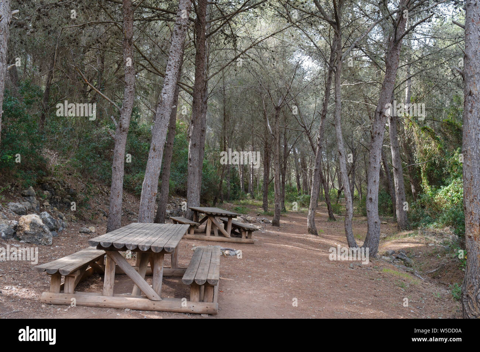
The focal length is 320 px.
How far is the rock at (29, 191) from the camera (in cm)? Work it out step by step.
Opposite edges: (21, 193), (35, 193)
Physical size ≈ 36.9 cm
Size in the image = 35 - 21 = 14 px
Depth = focal length × physical size / size in the image = 320 × 36.9 / 14 = 843.4 cm
